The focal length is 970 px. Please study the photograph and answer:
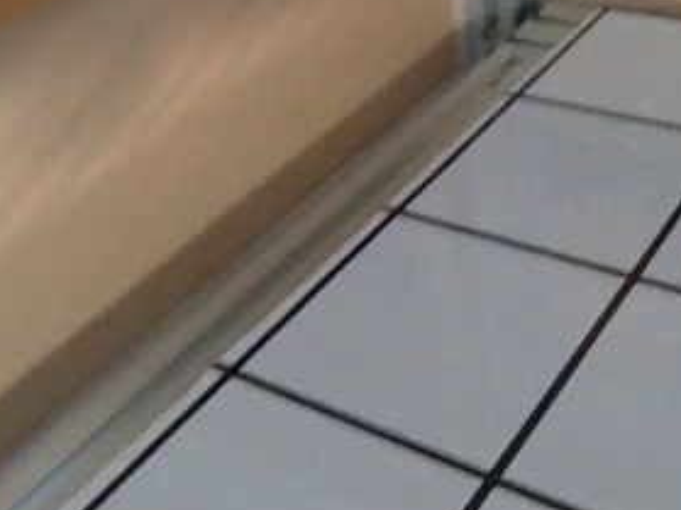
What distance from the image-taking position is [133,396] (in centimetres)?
32.4

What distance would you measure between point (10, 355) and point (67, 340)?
0.024 meters

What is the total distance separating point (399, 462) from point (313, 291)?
9.0 centimetres

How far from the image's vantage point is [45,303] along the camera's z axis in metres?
0.378

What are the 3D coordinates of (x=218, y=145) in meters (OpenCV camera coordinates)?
(-0.052, -0.047, 0.432)

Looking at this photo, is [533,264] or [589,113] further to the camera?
[589,113]

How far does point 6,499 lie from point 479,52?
37.6 centimetres

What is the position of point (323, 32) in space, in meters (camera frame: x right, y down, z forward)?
(-0.007, -0.105, 0.471)

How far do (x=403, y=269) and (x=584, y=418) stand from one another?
0.319 ft

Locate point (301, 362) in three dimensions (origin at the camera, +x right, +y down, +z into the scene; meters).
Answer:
(-0.012, 0.036, 0.322)

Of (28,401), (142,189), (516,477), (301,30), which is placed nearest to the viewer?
(516,477)

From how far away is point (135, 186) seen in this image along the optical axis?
40.0cm

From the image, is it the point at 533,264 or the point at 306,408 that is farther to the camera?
the point at 533,264

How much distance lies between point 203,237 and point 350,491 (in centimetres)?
19.0

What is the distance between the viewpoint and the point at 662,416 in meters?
0.275

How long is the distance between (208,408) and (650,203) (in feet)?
0.592

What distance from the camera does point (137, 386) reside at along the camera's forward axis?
1.071 ft

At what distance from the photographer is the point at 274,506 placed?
10.80 inches

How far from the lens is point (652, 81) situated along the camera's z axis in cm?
43.3

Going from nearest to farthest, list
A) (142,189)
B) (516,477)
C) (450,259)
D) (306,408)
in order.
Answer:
(516,477) → (306,408) → (450,259) → (142,189)

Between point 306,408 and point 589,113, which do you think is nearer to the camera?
point 306,408

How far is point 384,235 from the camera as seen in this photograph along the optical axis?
372 millimetres

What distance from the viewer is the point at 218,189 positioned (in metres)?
0.438
